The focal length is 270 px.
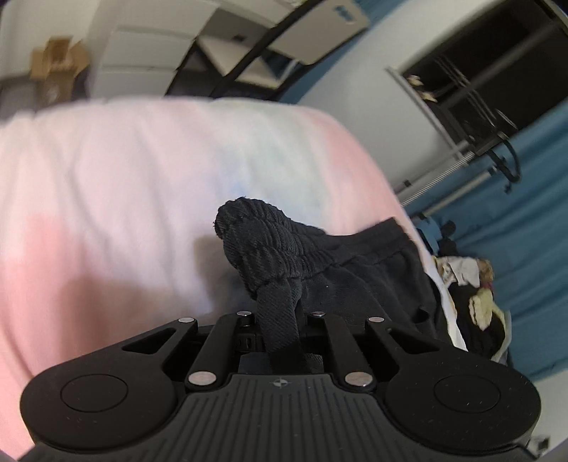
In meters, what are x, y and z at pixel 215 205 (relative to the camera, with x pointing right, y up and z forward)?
(-0.055, 0.030, 0.229)

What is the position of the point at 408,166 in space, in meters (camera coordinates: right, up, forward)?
(0.777, 0.439, 1.422)

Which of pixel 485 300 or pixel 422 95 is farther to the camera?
pixel 422 95

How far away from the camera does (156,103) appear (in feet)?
0.793

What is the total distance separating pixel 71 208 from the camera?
137 millimetres

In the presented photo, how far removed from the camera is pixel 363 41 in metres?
1.280

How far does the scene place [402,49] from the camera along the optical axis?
1.175m

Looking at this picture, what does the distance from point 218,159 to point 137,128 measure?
0.089 meters

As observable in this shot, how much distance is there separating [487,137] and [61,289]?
53.84 inches

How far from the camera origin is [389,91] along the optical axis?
52.47 inches

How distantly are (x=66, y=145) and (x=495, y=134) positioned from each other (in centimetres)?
134.7

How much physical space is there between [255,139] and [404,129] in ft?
4.621

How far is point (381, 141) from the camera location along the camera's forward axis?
147.1 centimetres

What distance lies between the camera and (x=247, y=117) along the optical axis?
0.334m

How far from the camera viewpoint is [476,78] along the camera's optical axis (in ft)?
3.405

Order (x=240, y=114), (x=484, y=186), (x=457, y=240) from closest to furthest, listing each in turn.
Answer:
(x=240, y=114), (x=484, y=186), (x=457, y=240)

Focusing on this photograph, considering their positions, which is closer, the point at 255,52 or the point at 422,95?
the point at 255,52
